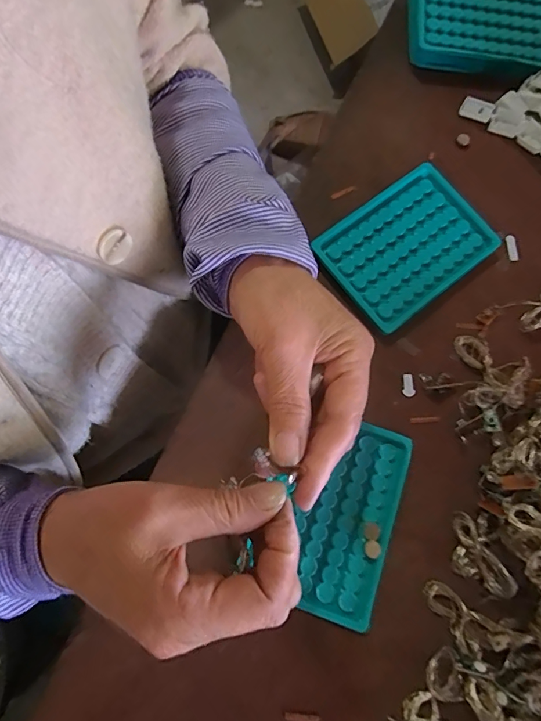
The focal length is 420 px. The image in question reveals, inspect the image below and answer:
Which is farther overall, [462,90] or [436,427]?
[462,90]

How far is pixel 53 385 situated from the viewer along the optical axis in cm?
26.0

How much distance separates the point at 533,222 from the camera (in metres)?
0.384

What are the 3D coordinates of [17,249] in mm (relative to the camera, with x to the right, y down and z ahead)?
(-131, -58, 214)

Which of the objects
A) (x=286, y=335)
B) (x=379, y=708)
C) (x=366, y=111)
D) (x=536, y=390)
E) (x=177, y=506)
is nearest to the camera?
(x=177, y=506)

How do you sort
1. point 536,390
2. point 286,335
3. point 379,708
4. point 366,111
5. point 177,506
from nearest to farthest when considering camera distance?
point 177,506
point 286,335
point 379,708
point 536,390
point 366,111

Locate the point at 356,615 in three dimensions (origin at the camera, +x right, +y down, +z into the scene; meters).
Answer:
(0.057, 0.170, 0.293)

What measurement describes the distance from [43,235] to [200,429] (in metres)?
0.171

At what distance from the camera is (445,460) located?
1.076 ft

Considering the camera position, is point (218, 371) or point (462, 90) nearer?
point (218, 371)

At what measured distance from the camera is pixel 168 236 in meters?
0.285

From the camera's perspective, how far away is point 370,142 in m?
0.389

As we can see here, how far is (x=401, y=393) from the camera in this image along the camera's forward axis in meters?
0.337

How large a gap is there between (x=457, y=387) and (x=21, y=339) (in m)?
0.305

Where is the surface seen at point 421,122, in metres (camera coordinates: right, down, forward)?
(0.142, -0.224, 0.394)

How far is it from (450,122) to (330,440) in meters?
0.349

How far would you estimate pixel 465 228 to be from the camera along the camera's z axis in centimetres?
36.0

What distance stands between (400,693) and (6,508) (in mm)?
273

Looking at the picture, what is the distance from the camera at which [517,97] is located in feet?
1.298

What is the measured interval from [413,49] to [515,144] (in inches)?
5.25

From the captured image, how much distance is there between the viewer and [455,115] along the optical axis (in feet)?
1.313

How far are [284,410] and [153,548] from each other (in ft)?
0.298

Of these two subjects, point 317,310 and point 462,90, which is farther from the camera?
point 462,90
